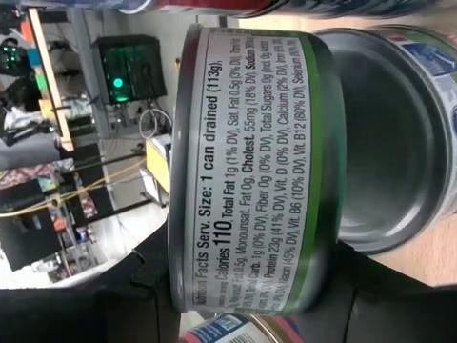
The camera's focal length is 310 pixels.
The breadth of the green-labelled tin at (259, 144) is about 3.4 cm.
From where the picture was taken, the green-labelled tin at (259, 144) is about 6.0 cm away.
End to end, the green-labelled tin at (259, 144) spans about 6.9 cm.
